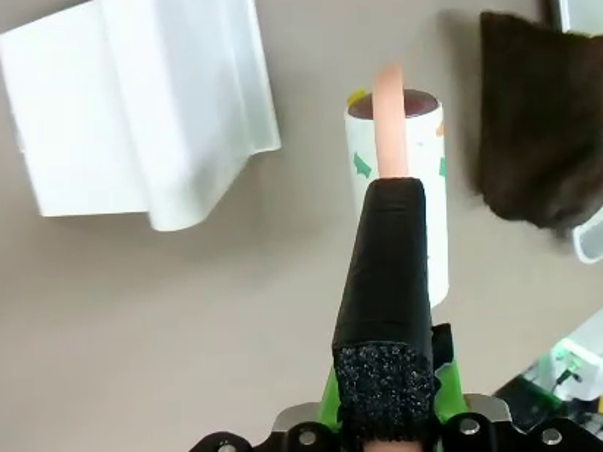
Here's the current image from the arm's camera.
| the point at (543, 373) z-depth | 81.1 cm |
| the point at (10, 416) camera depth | 29.5 cm |
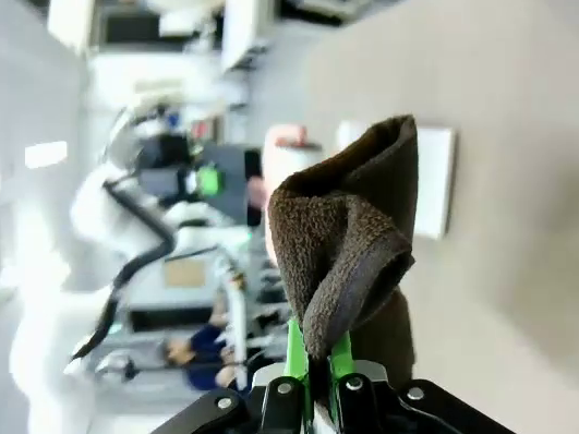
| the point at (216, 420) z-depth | 8.7 cm |
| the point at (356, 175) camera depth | 12.8 cm |
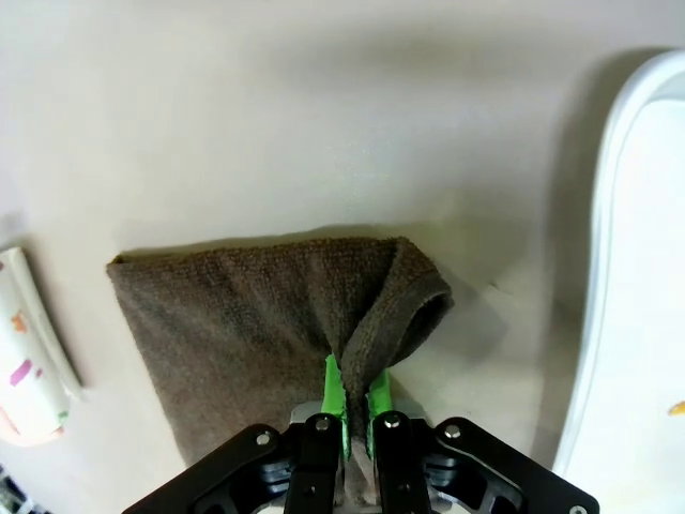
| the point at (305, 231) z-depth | 14.7 cm |
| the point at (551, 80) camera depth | 10.9 cm |
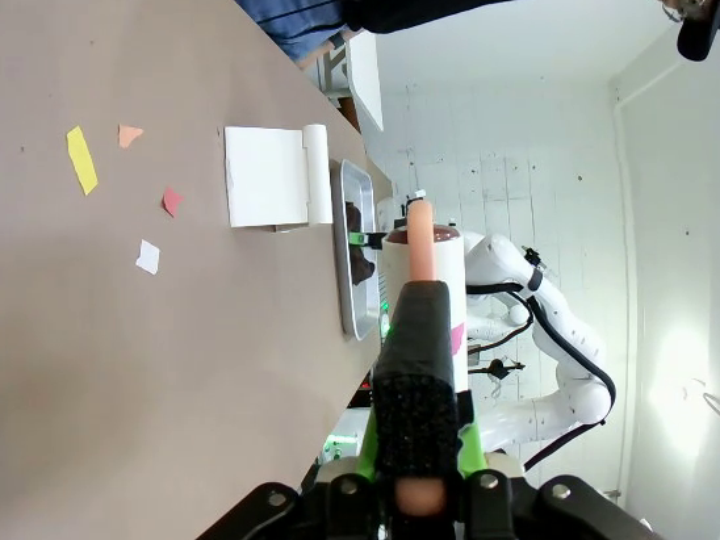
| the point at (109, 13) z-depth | 26.9 cm |
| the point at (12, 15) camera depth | 18.3 cm |
